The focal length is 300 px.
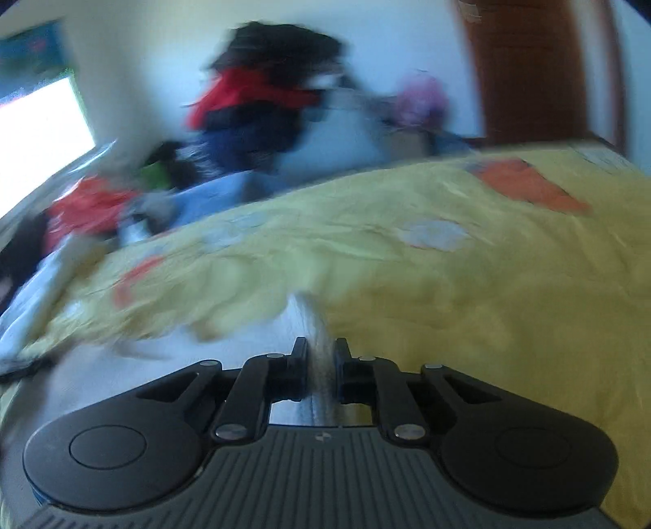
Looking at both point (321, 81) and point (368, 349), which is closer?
point (368, 349)

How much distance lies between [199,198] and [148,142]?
2260mm

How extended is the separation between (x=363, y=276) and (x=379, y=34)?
1.91 m

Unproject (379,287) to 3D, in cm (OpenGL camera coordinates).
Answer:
(4.8, -1.5, -24.1)

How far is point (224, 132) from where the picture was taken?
1.32m

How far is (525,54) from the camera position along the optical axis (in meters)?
1.18

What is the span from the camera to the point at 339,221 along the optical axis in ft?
1.12

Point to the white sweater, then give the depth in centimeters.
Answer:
(183, 350), 24.6 centimeters

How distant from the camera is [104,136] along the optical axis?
186.7cm

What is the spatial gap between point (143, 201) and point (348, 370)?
747 millimetres

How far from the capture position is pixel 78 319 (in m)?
0.38

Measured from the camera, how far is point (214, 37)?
1.62 m

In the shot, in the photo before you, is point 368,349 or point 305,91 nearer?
point 368,349

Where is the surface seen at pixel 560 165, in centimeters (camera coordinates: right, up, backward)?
(31.9, 13.7, -28.6)

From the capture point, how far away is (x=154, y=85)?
1959 mm

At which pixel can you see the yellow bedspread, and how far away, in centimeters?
(488,285), 20.2 centimeters

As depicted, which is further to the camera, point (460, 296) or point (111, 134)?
point (111, 134)

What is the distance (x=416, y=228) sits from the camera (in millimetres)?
289

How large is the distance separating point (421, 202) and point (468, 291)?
0.493 feet
